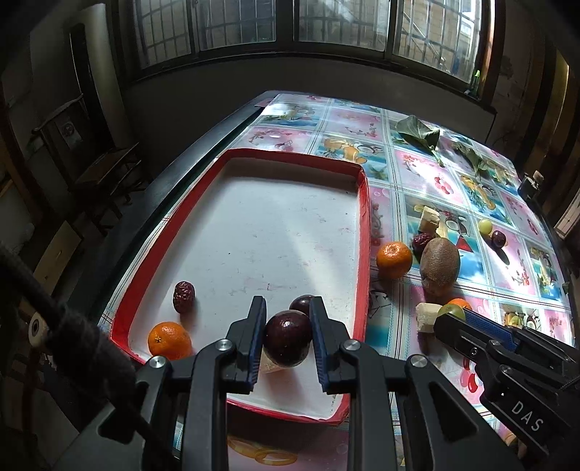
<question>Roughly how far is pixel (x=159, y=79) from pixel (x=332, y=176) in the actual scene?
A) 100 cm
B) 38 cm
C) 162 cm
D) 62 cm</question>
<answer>C)</answer>
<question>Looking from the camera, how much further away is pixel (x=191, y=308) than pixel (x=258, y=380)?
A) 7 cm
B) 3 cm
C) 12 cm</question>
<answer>B)</answer>
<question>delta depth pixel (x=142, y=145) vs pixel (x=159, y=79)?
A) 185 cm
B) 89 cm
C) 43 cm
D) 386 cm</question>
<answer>C)</answer>
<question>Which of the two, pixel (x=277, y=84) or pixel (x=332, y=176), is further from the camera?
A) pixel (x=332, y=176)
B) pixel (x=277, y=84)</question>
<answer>B)</answer>
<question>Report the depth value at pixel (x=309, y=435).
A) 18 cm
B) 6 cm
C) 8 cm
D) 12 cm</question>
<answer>D)</answer>
